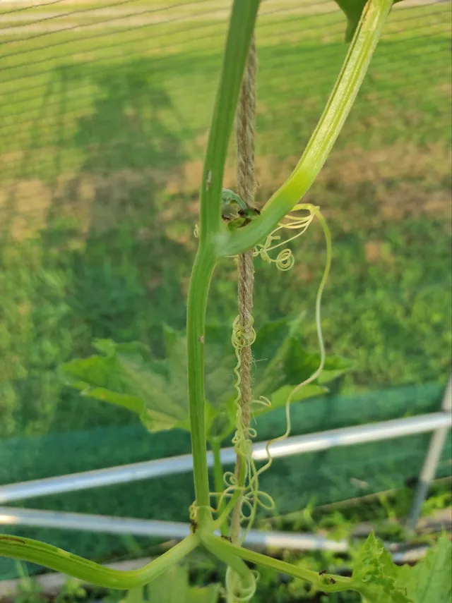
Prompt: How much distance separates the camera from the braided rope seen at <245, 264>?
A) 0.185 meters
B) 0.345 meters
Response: B

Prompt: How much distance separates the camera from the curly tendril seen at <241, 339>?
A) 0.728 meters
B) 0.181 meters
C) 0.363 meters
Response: C

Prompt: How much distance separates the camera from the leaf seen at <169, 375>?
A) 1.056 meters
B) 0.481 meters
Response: B

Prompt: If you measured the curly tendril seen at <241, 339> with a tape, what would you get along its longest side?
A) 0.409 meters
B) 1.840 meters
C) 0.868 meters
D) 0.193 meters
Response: D

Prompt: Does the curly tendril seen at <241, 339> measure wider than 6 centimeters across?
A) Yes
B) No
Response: B

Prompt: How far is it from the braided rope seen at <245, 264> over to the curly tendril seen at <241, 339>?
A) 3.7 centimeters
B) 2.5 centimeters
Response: A

